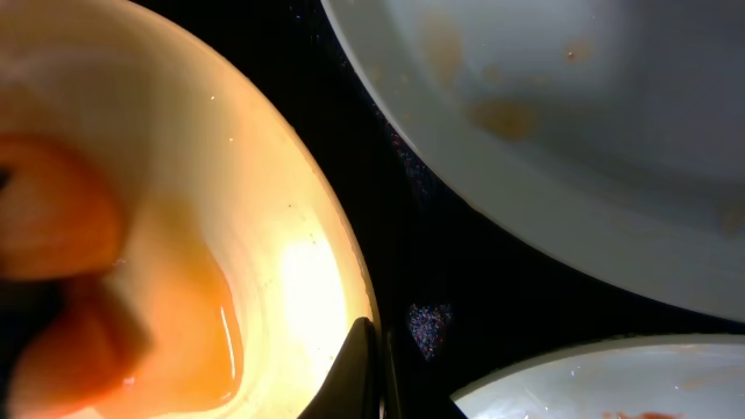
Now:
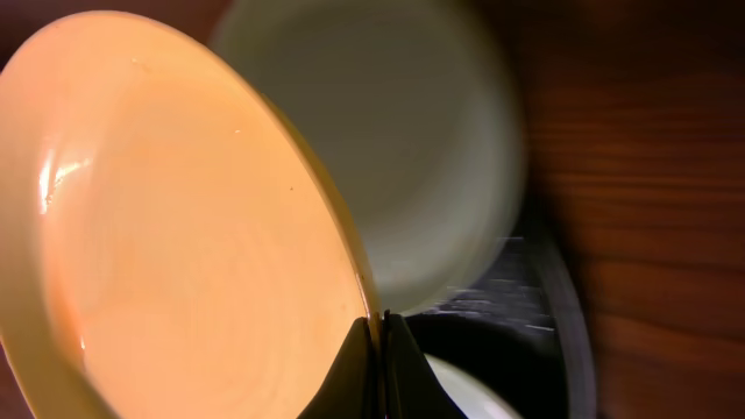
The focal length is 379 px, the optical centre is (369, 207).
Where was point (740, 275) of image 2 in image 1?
out of view
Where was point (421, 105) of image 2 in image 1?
out of view
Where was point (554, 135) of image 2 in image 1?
out of view
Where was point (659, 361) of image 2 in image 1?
out of view
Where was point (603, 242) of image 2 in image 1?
out of view
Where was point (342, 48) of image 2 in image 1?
out of view
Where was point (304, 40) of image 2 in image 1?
out of view
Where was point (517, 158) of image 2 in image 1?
out of view
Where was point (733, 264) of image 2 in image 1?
out of view
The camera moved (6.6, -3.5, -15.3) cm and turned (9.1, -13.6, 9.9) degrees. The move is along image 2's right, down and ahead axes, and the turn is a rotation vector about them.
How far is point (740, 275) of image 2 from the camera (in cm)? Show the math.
Match in image 1: out of view, so can't triangulate
Estimated depth: about 16.0 cm
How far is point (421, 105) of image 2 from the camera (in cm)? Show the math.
Match in image 1: out of view, so can't triangulate
Estimated depth: about 20.9 cm
